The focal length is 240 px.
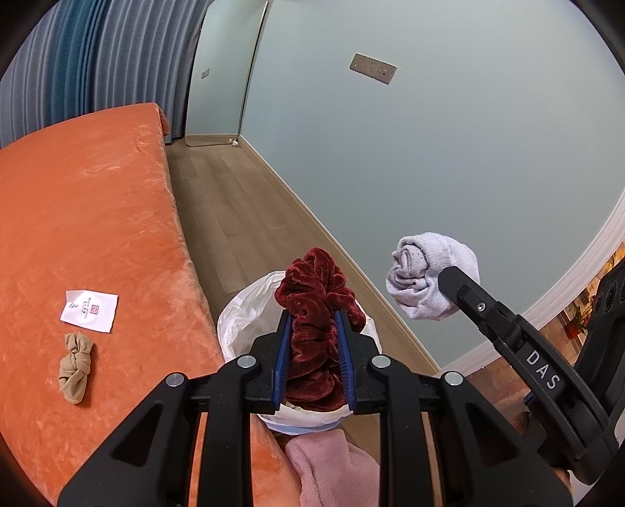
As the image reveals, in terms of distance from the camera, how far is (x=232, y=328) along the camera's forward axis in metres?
0.301

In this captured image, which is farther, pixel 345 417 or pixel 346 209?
pixel 346 209

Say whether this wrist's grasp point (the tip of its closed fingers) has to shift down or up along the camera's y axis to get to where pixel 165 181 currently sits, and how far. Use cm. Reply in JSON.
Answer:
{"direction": "up", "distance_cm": 23.6}

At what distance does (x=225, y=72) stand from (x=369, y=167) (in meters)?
1.505

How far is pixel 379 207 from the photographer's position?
1.011 m

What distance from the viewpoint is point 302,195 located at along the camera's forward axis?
1.406m

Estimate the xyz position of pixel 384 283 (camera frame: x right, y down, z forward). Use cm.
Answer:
(33.1, 14.0, 108.4)

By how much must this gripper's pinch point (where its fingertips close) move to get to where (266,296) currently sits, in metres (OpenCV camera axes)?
(-0.077, 0.036, 0.256)

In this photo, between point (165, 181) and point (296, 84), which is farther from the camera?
point (296, 84)

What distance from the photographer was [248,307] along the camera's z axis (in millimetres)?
342

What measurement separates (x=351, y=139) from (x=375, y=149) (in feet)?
0.494

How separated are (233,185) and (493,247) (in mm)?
1447

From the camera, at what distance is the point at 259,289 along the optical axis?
0.370 metres

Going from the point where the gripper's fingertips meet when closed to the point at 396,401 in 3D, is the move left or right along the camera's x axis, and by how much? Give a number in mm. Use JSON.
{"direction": "right", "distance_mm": 24}

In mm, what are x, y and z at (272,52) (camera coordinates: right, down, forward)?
(-296, -1472, 1277)

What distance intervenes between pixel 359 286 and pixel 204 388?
3.743 ft

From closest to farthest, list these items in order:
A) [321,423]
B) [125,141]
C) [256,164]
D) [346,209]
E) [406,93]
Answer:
1. [321,423]
2. [125,141]
3. [406,93]
4. [346,209]
5. [256,164]

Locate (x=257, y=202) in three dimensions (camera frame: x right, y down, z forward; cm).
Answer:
(-33.8, -30.8, 140.3)

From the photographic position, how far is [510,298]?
24.63 inches

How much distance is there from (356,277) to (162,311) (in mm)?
974

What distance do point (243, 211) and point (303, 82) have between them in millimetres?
850

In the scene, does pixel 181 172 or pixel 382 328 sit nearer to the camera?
pixel 382 328

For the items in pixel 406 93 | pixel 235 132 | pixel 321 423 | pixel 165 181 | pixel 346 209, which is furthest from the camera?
pixel 235 132

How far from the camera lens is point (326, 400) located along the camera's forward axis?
0.101 metres

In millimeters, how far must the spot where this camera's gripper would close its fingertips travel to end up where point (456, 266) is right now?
95

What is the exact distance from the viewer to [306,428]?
0.256m

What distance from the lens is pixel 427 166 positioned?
30.90 inches
